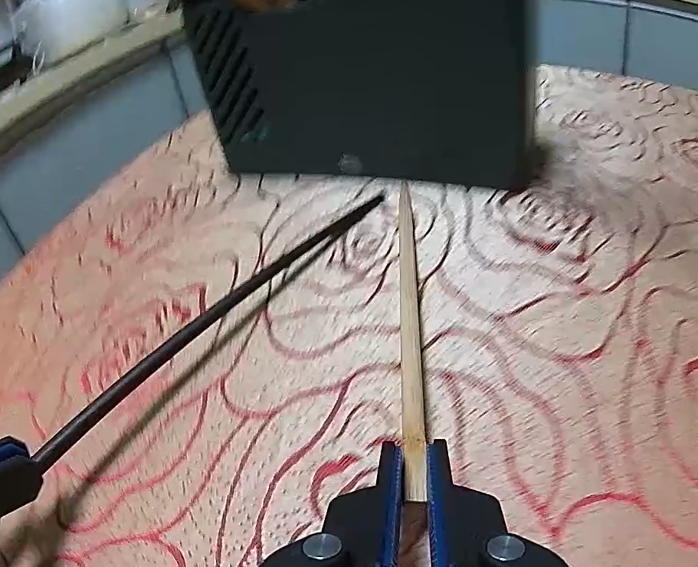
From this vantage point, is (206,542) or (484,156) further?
(484,156)

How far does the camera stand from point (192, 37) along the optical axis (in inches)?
10.41

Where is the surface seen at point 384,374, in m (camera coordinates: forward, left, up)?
(0.168, -0.013, -0.033)

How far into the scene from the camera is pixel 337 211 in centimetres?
26.3

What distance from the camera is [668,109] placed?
1.085 feet

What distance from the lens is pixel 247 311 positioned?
8.27 inches

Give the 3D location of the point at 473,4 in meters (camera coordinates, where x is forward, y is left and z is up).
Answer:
(0.188, -0.053, 0.133)

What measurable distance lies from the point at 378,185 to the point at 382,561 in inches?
9.06

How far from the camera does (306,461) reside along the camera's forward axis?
0.480ft

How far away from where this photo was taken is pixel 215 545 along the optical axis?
0.419 ft

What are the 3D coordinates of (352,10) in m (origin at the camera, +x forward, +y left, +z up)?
(0.214, 0.003, 0.141)

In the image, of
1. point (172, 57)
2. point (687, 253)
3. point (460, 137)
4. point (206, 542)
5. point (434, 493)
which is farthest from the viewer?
point (172, 57)

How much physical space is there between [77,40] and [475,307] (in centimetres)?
116.1

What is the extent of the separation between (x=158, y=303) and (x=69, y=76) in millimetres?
638

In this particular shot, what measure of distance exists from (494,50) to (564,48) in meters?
0.879

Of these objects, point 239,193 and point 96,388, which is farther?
point 239,193

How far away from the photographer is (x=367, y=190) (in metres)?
0.275

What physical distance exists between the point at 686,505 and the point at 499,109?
0.644 feet

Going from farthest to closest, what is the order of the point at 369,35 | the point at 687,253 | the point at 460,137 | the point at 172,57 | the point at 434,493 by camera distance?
the point at 172,57, the point at 460,137, the point at 369,35, the point at 687,253, the point at 434,493

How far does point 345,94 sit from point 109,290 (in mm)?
173

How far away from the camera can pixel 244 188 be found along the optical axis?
311 millimetres

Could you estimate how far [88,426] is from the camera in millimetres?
148

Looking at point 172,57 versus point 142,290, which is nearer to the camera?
point 142,290
